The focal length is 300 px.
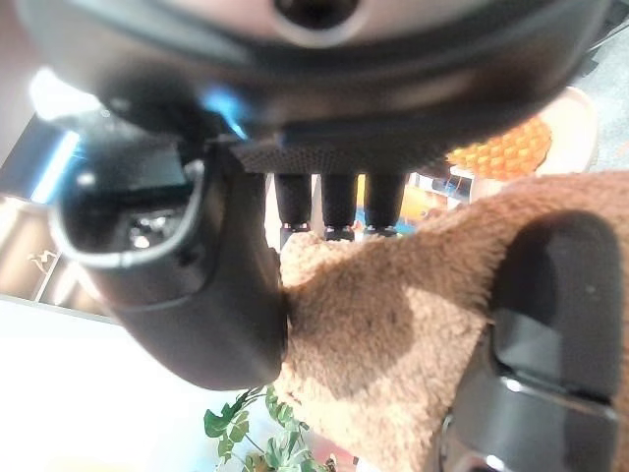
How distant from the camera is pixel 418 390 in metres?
0.075

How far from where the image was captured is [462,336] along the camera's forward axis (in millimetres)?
70

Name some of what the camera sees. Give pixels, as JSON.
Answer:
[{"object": "green plant", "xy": [257, 439]}, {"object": "cloth", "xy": [394, 334]}]

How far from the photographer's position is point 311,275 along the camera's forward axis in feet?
0.303

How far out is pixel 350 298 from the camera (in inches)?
3.37

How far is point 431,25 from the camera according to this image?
0.121ft

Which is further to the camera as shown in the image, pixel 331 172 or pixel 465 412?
pixel 331 172

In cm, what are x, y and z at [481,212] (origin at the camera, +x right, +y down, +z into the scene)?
(4.2, -0.8, 7.5)

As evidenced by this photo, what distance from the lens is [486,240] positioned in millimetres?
70

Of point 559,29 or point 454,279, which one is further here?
point 454,279

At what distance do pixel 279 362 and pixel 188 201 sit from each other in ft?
0.190

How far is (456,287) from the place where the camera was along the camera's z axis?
0.072 meters

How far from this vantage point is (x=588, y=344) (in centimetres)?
4.9

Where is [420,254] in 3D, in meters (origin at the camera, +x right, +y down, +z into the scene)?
(0.028, 0.002, 0.079)

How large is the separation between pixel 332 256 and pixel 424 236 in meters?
0.028

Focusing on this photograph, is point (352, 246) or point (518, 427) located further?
point (352, 246)

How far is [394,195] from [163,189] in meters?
0.108

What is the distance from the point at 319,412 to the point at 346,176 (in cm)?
10.1
